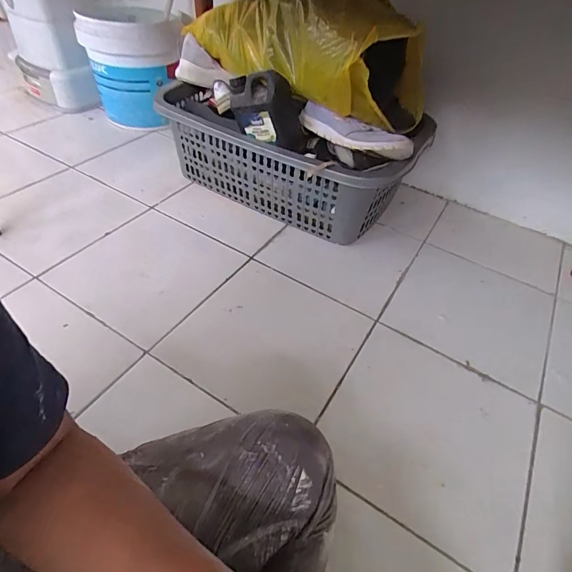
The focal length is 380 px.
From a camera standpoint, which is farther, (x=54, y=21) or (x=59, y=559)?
(x=54, y=21)

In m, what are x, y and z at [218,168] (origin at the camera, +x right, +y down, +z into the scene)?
(-0.158, -0.279, 0.885)

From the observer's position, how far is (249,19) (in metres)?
0.717

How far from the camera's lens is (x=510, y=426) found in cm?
60.6

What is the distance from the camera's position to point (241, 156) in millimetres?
808

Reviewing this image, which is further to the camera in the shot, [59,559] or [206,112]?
[206,112]

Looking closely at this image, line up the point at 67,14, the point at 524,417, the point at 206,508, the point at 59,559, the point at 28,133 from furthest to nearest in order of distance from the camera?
the point at 28,133
the point at 67,14
the point at 524,417
the point at 206,508
the point at 59,559

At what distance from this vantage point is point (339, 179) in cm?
70.3

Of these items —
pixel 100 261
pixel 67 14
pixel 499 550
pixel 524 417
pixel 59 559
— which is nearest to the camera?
pixel 59 559

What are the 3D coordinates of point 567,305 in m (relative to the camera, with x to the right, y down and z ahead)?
(0.596, 0.039, 0.793)

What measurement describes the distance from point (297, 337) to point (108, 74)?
3.084 feet

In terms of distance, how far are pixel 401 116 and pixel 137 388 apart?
0.698 m

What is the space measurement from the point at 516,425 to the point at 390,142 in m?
0.514

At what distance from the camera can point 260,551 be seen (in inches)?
14.12

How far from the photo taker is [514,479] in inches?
21.36

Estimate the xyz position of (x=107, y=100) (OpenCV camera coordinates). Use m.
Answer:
(-0.535, -0.559, 1.128)

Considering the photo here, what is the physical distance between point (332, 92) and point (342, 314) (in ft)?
1.352

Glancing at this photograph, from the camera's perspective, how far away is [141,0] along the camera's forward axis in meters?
1.086

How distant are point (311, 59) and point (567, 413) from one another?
74.0 cm

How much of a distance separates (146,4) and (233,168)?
0.661 meters

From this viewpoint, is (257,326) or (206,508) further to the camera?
(257,326)

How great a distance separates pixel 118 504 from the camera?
0.310 meters

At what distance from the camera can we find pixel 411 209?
0.979m
